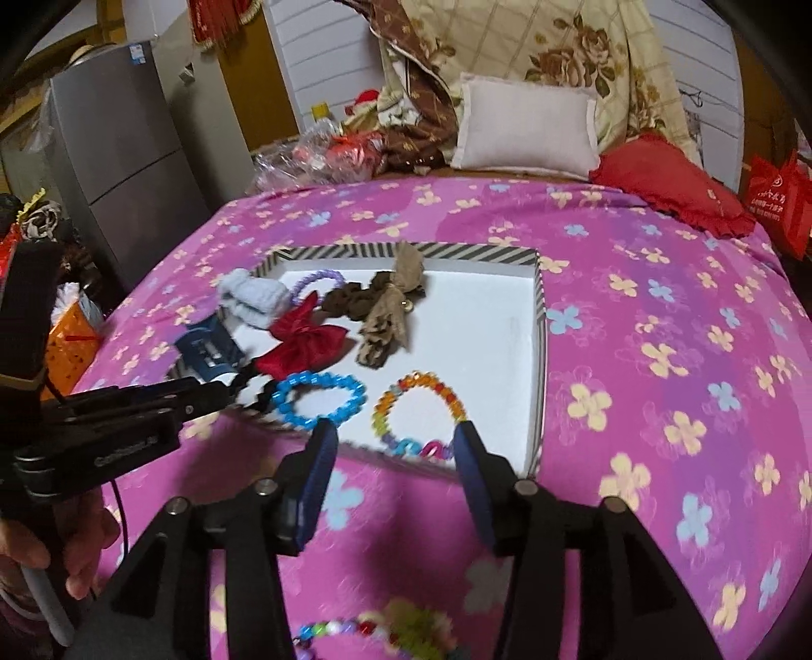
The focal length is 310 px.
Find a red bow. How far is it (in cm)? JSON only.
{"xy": [308, 347], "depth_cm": 26.3}
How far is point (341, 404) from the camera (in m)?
0.24
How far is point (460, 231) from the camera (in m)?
0.38
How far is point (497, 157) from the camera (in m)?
0.66
